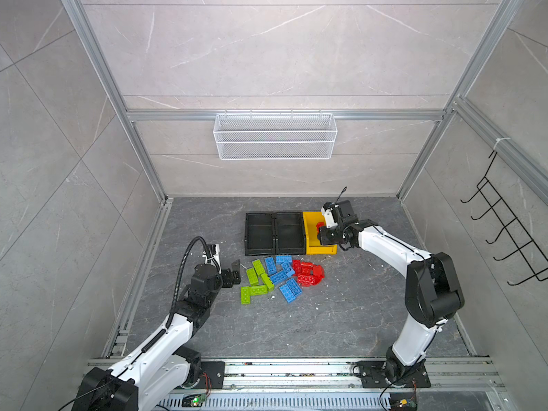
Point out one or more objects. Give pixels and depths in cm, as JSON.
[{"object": "black wire hook rack", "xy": [543, 269], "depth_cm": 59.0}, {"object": "green lego brick", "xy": [258, 267], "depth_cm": 96.3}, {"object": "aluminium base rail", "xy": [483, 379], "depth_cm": 74.7}, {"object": "white wire basket", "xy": [314, 140], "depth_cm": 95.8}]
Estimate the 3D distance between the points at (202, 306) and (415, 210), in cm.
105.6
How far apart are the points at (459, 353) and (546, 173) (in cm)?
57.6
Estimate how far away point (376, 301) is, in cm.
90.2
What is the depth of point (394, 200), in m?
1.265
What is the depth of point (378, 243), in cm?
61.4
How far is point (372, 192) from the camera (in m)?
1.272
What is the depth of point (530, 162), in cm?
64.1
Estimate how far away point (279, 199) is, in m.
1.221
